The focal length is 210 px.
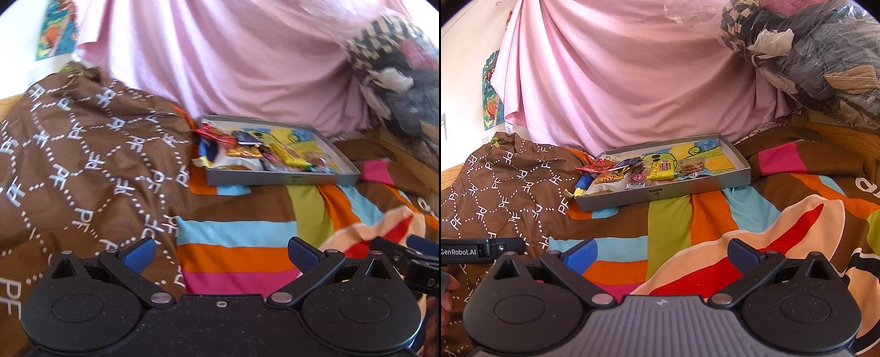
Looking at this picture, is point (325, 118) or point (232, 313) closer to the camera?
point (232, 313)

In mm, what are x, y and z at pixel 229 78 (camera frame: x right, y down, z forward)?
(22, -299, 498)

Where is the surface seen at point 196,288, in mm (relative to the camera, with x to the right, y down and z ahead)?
(-30, 117, 221)

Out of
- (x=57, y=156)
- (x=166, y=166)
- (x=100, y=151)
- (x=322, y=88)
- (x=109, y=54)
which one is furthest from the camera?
(x=322, y=88)

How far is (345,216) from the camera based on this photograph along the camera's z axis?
33.6 centimetres

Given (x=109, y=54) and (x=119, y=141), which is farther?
(x=109, y=54)

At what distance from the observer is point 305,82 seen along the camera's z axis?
0.51 m

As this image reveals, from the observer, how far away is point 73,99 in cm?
24.8

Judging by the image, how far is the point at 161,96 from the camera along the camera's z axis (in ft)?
1.53

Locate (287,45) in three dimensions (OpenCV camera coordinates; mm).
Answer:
(196, -426, 476)

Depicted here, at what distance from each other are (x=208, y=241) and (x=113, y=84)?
0.34 metres

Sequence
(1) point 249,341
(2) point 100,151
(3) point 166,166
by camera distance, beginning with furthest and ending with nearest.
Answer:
(3) point 166,166
(2) point 100,151
(1) point 249,341

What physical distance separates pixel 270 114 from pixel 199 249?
1.418 feet

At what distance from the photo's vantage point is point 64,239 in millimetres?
168

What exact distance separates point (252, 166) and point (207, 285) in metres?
0.22

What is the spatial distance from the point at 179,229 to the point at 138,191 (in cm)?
7.8

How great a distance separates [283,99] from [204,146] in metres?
0.31

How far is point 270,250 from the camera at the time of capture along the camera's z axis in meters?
0.29

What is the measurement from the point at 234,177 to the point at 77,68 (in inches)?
16.46

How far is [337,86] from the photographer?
550 mm

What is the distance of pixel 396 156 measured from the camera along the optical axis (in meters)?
0.45

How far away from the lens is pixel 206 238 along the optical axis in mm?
279

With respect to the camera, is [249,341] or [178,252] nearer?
[249,341]
